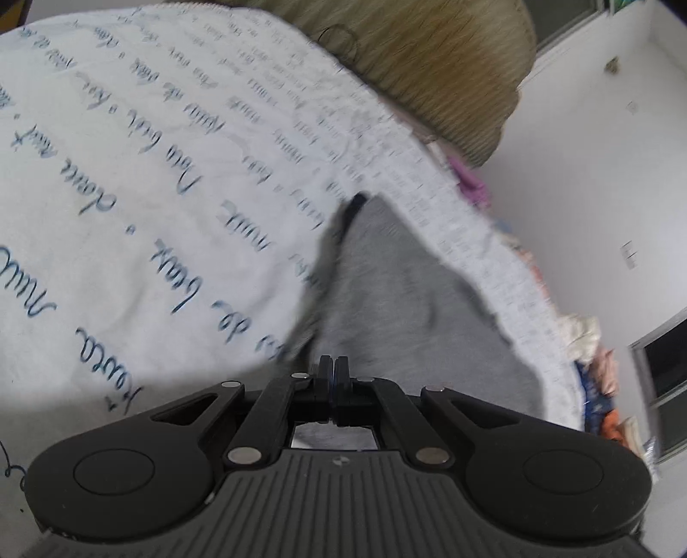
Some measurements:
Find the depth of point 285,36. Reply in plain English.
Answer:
491mm, roughly.
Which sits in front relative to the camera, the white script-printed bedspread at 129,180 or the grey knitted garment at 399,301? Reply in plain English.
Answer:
The white script-printed bedspread is closest.
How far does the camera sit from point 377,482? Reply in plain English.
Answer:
About 53mm.
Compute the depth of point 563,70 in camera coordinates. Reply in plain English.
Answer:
It's roughly 1283mm from the lens.
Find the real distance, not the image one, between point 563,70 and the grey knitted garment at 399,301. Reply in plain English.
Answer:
It comes to 2204mm.
